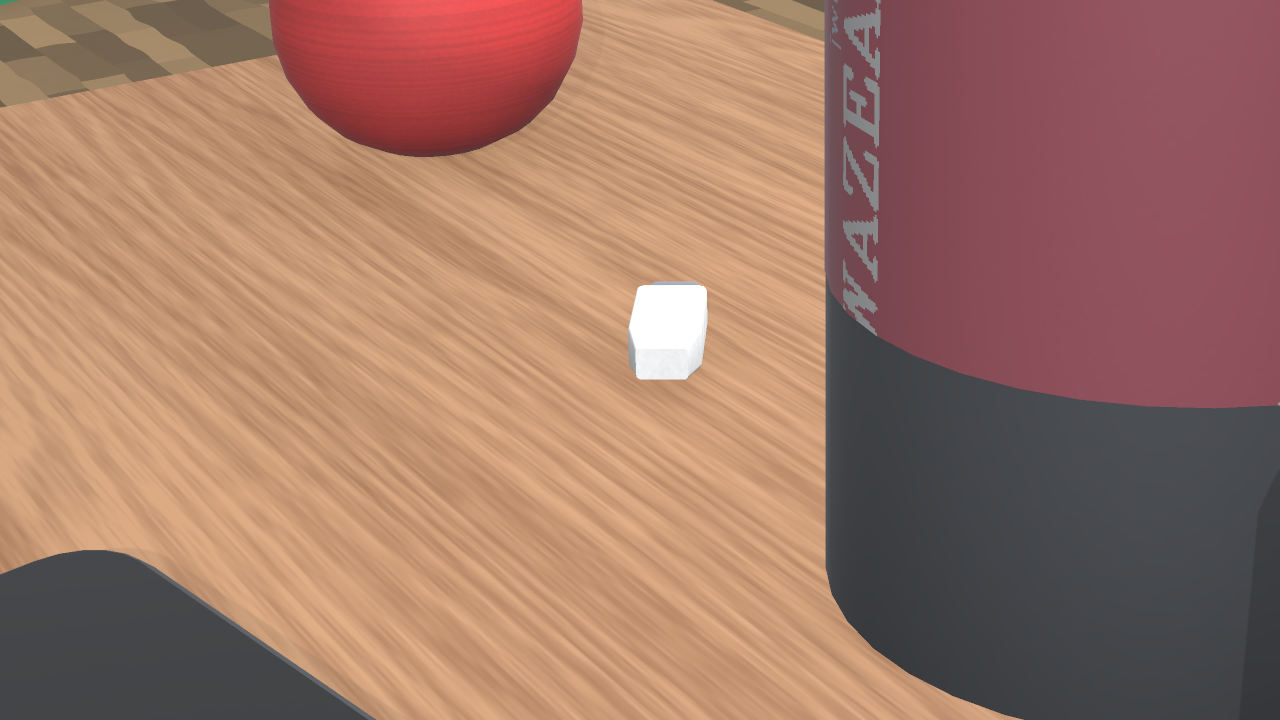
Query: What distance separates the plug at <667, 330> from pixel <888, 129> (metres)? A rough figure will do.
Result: 0.10 meters
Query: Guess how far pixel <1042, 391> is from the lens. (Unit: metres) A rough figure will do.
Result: 0.22 meters
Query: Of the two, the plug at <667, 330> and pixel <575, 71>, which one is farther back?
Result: pixel <575, 71>
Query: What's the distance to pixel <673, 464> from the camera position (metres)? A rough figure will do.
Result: 0.30 meters
